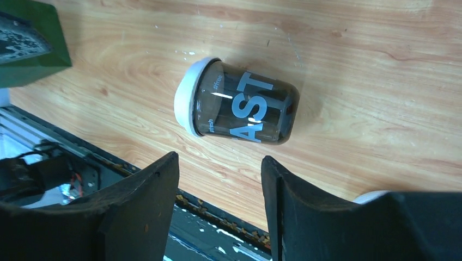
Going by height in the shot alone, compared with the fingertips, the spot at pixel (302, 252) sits lower.
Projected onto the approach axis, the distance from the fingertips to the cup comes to 7.5 cm.
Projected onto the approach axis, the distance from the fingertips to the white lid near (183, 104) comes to 8.1 cm.
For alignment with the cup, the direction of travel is right.
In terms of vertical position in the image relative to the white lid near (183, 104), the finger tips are further down.
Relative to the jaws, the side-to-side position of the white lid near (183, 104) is 3.8 cm left.
